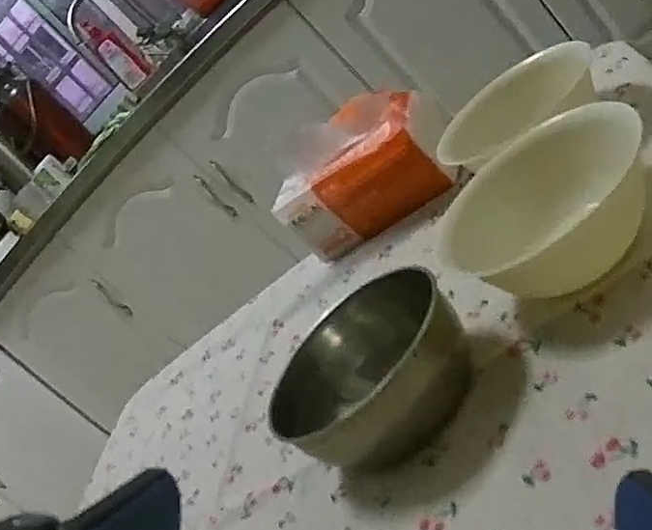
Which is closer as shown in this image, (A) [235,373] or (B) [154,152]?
(A) [235,373]

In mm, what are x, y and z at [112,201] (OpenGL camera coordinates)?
(-457, 138, -1494)

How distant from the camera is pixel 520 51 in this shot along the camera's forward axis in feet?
4.304

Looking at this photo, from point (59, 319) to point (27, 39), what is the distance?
0.833 meters

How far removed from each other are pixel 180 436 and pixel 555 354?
30.1 cm

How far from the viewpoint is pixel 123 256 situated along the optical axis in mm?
1549

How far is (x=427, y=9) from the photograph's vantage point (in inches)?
50.85

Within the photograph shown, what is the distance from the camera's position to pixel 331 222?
480 millimetres

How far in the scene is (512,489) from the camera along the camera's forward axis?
23.2cm

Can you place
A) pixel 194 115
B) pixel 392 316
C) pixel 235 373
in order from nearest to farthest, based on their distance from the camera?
pixel 392 316
pixel 235 373
pixel 194 115

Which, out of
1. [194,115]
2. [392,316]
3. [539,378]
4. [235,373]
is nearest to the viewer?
[539,378]

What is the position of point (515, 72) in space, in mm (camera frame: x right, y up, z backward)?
(114, 119, -421)

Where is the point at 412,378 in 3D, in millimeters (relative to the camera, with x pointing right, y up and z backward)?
(33, -43, -269)

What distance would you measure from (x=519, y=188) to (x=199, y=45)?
113.9 centimetres

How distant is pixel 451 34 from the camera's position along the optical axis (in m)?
1.310

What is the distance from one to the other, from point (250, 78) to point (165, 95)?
0.576 ft

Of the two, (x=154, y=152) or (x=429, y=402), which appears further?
(x=154, y=152)

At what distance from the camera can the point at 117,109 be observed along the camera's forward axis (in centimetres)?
188.9

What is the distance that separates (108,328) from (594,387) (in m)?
1.524

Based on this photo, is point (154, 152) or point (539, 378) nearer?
point (539, 378)

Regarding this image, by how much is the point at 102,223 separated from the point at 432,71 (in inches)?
29.88

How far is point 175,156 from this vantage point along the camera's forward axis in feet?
4.745

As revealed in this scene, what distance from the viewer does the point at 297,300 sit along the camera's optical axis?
1.634ft
